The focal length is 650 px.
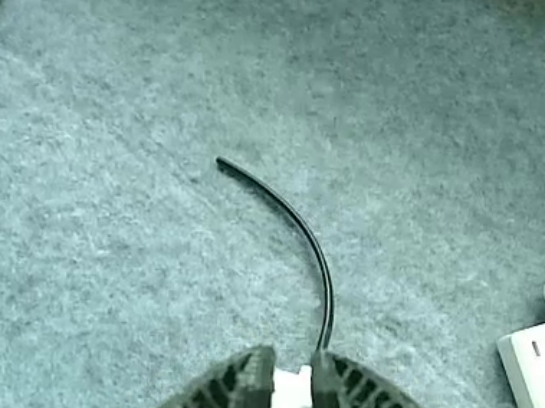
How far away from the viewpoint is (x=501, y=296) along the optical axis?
0.30 metres

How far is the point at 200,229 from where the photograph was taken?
309 mm

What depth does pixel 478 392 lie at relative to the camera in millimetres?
277

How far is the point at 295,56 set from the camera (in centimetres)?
35.3

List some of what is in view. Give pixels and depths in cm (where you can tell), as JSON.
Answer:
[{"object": "thin black wire", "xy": [309, 239]}, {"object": "grey carpet", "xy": [437, 88], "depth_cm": 34.7}]

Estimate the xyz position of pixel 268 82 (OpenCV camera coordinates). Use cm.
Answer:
(-0.2, -6.3, 34.5)

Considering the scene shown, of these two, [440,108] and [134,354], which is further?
[440,108]

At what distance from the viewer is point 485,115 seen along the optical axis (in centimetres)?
34.0

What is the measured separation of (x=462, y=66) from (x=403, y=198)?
0.09 m

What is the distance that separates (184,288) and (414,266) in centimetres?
10.7

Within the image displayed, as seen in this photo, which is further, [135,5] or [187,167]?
[135,5]

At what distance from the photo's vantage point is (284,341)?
0.937ft

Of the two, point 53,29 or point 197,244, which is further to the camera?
point 53,29

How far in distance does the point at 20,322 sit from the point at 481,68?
0.863 feet

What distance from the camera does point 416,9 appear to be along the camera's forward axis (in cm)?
36.9

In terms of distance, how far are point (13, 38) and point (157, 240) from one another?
136 millimetres

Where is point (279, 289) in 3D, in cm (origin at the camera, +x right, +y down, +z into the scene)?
(0.3, 3.9, 29.6)

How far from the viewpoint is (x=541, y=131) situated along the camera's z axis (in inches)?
13.24
